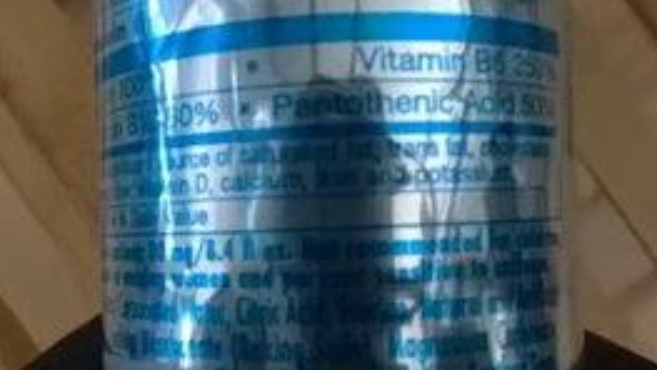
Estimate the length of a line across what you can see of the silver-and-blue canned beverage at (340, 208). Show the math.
Real span ≈ 4.5 cm
Edge pixels: (104, 215), (571, 203)
Span in the image = √((571 − 104)² + (215 − 203)²) = 467 px
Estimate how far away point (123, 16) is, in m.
0.077
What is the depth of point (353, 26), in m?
0.069
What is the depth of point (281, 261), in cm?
6.8
